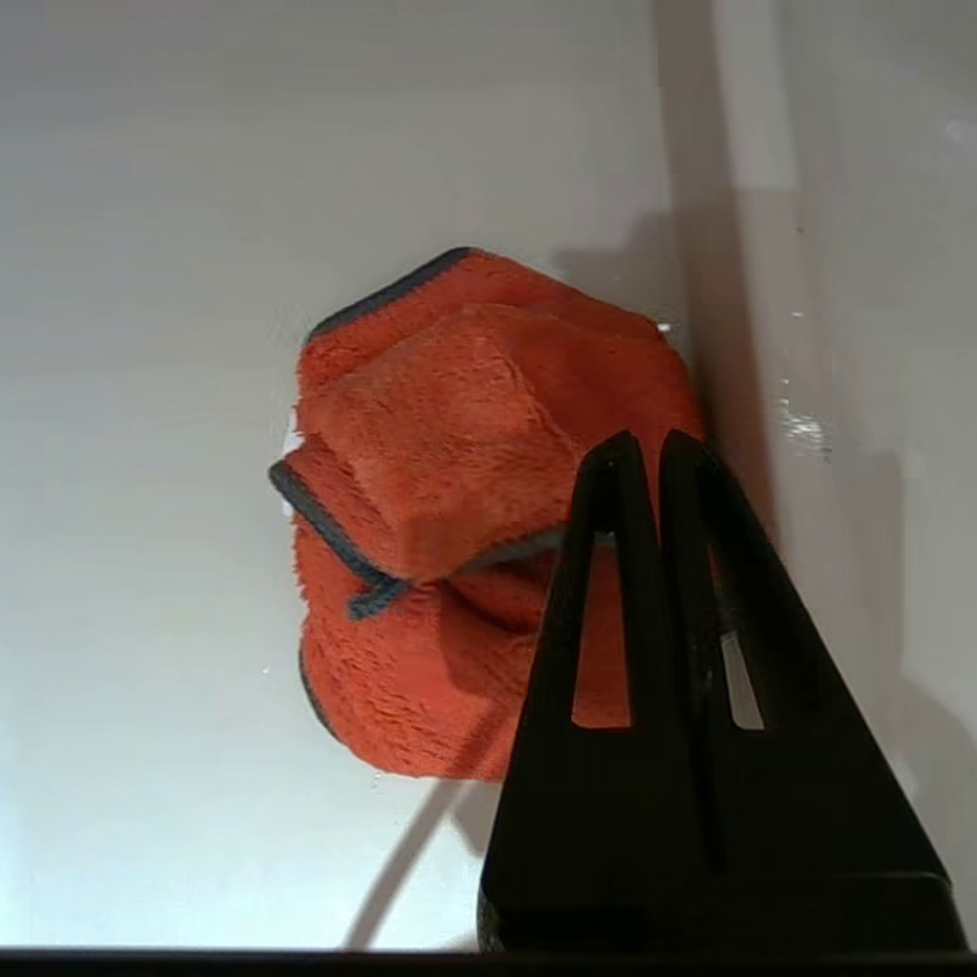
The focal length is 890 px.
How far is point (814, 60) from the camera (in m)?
0.271
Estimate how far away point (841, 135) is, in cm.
28.1
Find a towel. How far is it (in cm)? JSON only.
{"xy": [478, 371], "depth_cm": 18.9}
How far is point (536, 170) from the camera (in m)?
0.262
